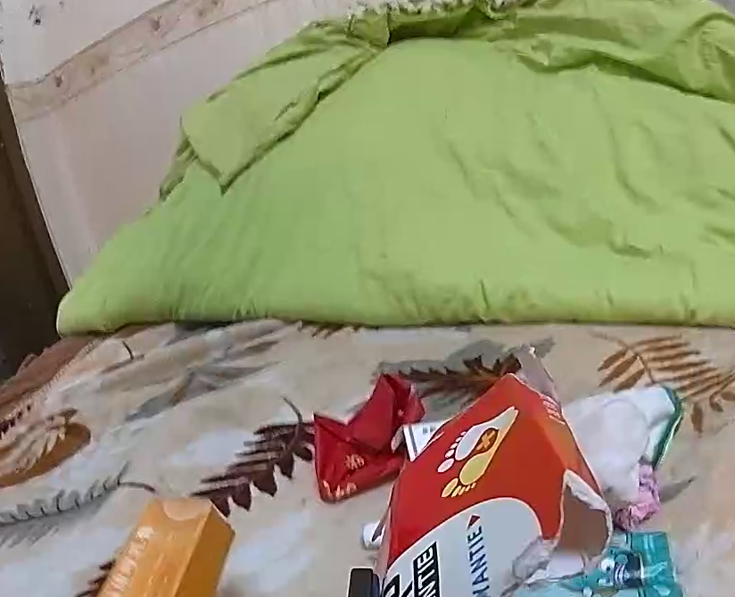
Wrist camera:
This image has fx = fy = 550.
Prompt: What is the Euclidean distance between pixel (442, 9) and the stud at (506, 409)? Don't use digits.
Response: Not in the image.

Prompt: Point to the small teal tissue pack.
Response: (601, 592)

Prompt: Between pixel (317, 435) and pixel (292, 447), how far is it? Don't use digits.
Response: Six centimetres.

